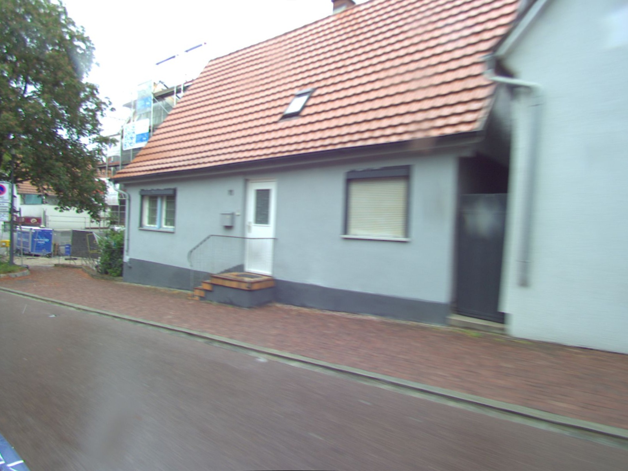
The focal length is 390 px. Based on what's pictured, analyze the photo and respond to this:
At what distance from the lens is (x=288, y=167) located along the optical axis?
7.93 metres

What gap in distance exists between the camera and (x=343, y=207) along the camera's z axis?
23.2ft

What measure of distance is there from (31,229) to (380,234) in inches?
1355

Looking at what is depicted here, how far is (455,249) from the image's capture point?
6.01 meters

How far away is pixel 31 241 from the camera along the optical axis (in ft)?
93.4

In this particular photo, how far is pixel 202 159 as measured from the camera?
380 inches

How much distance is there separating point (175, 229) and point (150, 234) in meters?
1.31

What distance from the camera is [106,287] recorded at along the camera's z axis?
11.5 metres

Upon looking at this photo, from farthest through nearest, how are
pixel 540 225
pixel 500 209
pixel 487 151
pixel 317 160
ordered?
pixel 317 160 → pixel 487 151 → pixel 500 209 → pixel 540 225

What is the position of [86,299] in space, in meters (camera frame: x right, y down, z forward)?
(-5.61, 1.52, 9.38)

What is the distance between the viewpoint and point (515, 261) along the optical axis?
5283 millimetres

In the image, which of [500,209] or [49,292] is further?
[49,292]

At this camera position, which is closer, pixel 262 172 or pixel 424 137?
pixel 424 137

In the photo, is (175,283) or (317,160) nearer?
(317,160)

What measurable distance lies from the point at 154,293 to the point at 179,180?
2.96 metres

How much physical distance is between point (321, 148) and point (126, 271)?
324 inches

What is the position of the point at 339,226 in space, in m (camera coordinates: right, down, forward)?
(0.45, -0.16, 7.12)

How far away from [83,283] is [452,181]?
12.2m

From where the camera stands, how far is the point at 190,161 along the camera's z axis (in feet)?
33.2

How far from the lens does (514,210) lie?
17.8 ft

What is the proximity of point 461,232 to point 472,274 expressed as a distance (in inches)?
24.8

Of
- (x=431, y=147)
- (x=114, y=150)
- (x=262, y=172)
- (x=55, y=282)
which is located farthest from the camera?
(x=114, y=150)

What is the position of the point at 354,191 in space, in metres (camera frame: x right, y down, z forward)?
(0.71, -0.75, 6.97)
